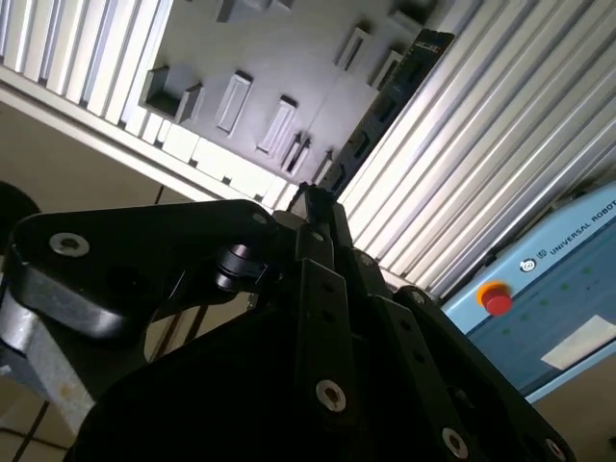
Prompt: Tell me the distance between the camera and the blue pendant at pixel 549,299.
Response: ~432 mm

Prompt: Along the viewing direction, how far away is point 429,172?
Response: ~401 mm

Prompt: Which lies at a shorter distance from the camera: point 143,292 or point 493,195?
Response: point 143,292

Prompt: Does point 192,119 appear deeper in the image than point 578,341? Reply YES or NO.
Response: NO

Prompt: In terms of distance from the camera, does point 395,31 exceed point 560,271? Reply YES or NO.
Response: NO

